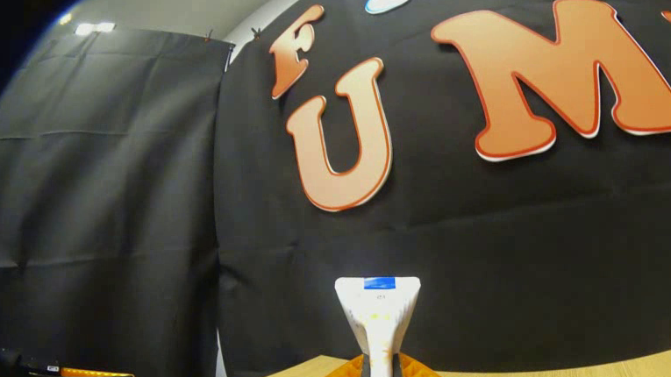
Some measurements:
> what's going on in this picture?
a wide-angle view shows big orange cutout letters on a black fabric backdrop, with a white tool-like piece poking up at the bottom over a light wooden surface.
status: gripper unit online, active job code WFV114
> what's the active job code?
it's WFV114
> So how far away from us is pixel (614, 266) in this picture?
22.1 cm
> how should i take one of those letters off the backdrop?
hold it by its edges and peel it away slowly so it doesn't bend or tear.
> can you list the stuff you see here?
orange cutout letters, black fabric, a white flared piece with a blue mark, a light wooden surface and some ceiling lights.
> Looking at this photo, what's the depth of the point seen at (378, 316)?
13.4 cm
